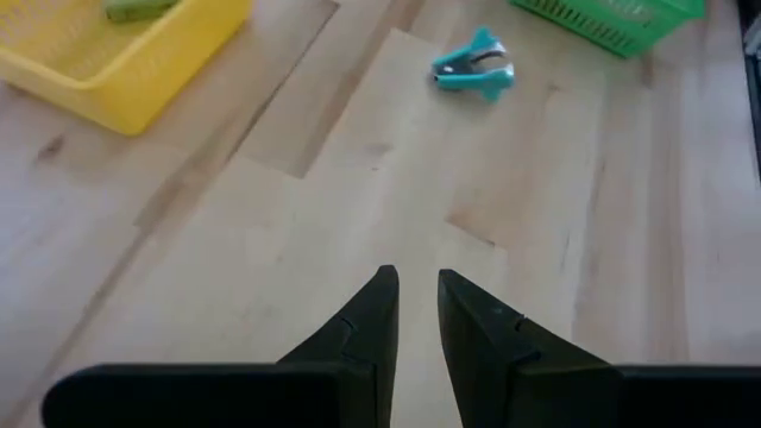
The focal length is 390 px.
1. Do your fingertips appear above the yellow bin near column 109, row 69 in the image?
no
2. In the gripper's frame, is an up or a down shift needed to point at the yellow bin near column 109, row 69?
up
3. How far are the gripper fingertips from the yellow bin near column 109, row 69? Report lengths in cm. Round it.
17 cm
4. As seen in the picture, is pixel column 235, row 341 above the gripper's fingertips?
no
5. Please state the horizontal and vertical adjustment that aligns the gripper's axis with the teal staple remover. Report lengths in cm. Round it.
5 cm to the right; 6 cm up
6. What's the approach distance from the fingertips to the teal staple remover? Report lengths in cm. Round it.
21 cm
